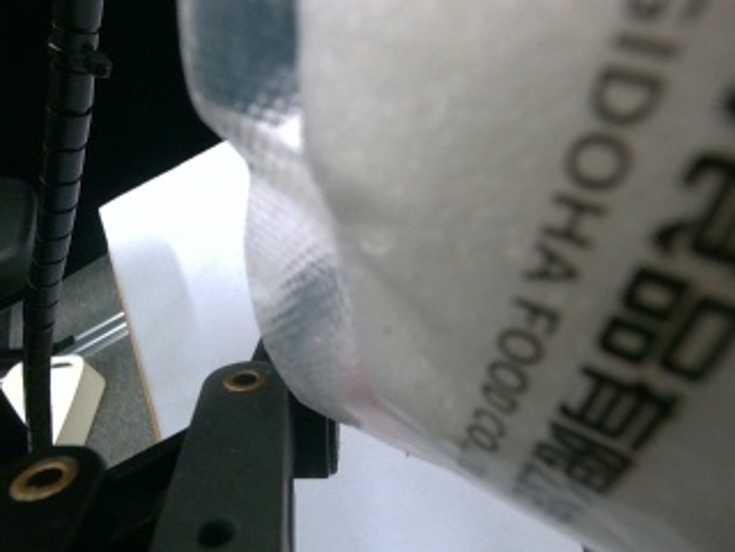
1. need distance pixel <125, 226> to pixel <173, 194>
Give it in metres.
Looks like 0.039 metres.
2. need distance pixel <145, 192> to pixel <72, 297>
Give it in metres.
Looks like 1.149 metres.
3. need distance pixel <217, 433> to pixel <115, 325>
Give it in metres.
Looks like 1.292 metres.
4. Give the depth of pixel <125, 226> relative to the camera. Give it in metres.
About 0.346 metres.
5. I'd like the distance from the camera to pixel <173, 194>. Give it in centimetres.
Looks like 35.4 centimetres.
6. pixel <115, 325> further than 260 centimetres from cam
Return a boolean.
False
